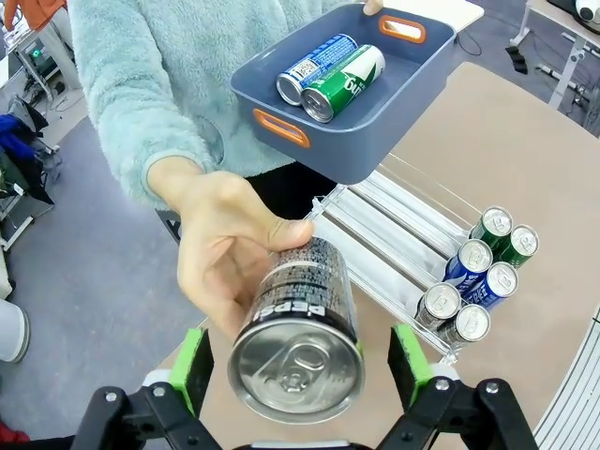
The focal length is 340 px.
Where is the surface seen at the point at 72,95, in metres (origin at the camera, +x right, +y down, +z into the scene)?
(-2.384, -1.380, 2.764)

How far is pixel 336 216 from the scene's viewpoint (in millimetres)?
647

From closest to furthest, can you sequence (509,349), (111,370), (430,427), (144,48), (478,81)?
(430,427), (144,48), (509,349), (478,81), (111,370)

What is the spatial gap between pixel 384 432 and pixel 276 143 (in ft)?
1.522

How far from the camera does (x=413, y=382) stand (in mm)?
104

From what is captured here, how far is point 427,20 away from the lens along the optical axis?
1.265 ft

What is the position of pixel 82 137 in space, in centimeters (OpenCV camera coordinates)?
(-181.9, -75.1, 233.9)

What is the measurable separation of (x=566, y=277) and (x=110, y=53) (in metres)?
0.852

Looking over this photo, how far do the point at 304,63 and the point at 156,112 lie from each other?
200mm

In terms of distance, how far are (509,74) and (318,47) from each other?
7.993 ft

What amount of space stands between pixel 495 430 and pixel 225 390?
0.537 m

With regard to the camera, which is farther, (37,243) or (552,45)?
(552,45)

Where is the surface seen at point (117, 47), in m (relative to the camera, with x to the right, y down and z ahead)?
(-0.237, -0.233, 0.347)

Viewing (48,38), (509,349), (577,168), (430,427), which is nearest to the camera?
(430,427)

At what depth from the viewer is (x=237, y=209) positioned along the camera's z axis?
22.4 cm

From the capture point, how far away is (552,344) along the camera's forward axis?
467 millimetres

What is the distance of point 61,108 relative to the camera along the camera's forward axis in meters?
2.686

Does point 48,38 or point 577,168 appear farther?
point 48,38

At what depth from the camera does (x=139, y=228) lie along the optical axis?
5.956 feet

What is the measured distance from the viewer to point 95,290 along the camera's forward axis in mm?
1654

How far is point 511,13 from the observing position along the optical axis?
2.495 m

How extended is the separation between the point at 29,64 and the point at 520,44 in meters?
5.060

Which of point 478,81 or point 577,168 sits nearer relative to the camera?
point 577,168
